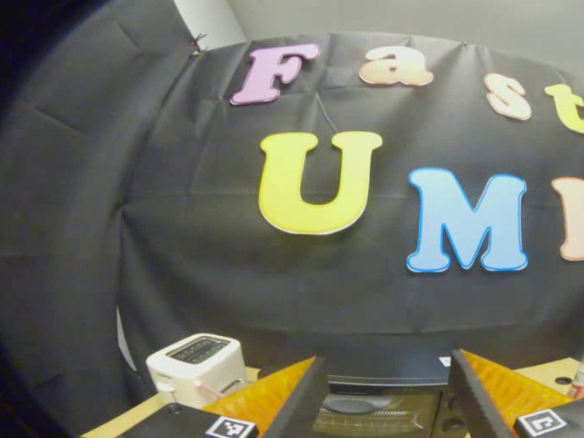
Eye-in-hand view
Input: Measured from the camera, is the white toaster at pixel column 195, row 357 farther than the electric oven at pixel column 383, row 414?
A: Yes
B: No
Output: A
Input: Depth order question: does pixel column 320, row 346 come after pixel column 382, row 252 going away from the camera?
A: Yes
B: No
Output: B
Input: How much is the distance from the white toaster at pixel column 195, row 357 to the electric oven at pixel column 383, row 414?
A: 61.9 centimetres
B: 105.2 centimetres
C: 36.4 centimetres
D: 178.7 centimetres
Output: C
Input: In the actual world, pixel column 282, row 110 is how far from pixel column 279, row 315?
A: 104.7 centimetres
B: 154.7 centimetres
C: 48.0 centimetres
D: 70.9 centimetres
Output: D
